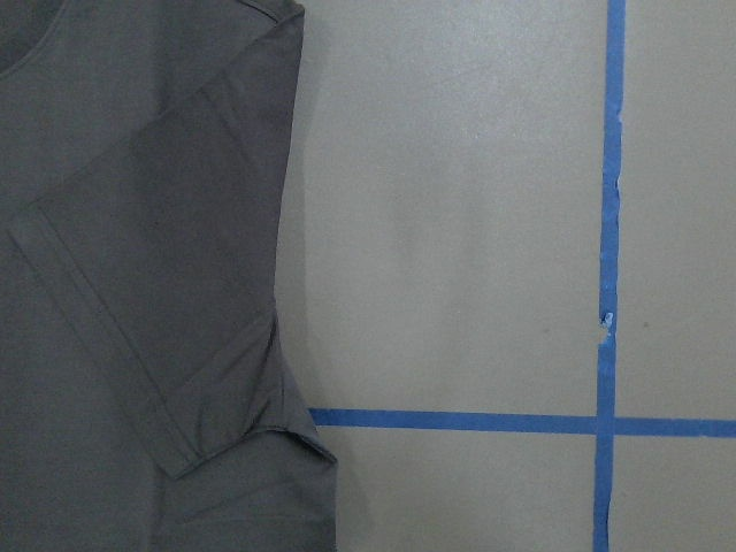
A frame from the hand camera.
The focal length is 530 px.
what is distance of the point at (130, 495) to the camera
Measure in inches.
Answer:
11.7 inches
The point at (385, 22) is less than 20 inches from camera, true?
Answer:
yes
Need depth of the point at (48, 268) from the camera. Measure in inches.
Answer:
11.9 inches
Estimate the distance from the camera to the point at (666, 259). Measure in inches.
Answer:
11.6 inches
